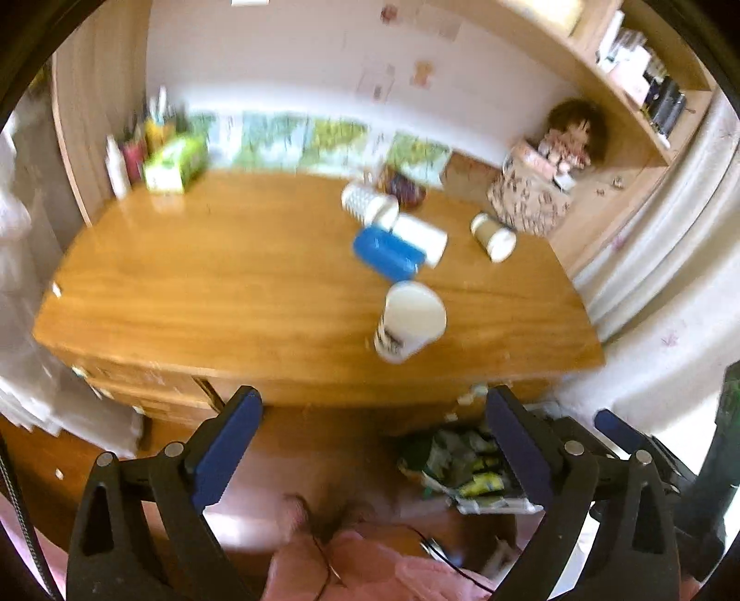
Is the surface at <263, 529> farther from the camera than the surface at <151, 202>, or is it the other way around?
The surface at <263, 529>
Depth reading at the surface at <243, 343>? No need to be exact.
Approximately 0.32 m
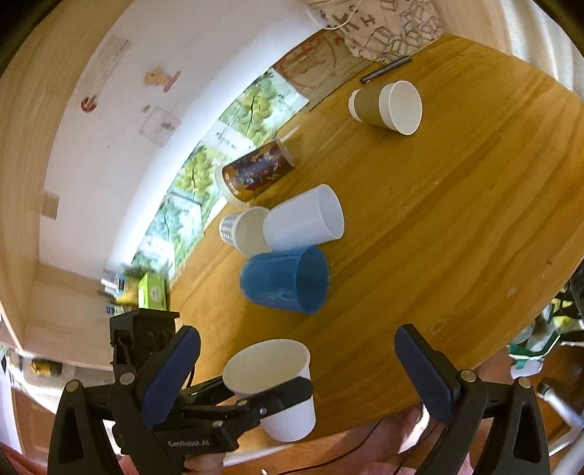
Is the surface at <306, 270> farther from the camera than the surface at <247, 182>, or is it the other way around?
The surface at <247, 182>
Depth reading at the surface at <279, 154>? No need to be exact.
Approximately 0.34 m
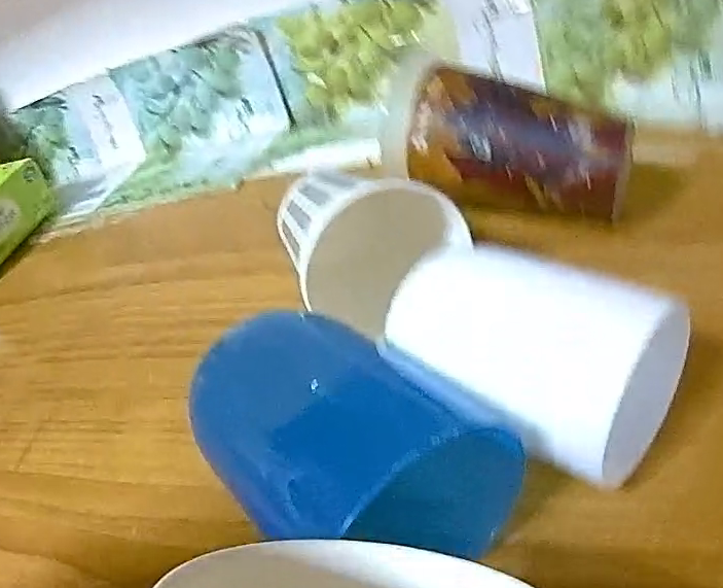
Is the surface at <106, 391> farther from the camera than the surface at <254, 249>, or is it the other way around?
The surface at <254, 249>
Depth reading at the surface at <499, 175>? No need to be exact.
Approximately 0.30 m
